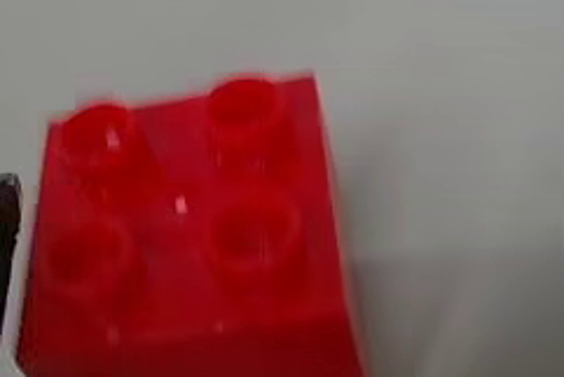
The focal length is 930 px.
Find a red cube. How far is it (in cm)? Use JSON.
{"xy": [204, 286], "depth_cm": 8.5}
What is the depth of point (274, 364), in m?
0.09
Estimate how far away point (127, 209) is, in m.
0.09
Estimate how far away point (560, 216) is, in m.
0.12
